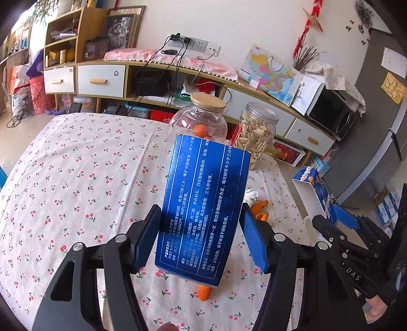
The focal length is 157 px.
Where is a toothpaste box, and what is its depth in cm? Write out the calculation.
Location: (203, 203)
Edge pixels: (162, 203), (238, 218)
Span in the image = √((238 - 162)² + (218 - 203)²) = 77 px
Real span ≈ 5.3 cm
Distance from the camera = focal length · real span / span in the image = 157 · 5.3 / 77 = 10.8 cm
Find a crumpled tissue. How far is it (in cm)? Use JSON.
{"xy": [251, 196], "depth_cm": 29.1}
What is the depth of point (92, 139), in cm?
31.5
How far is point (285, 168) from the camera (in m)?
1.060
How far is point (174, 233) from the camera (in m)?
0.103
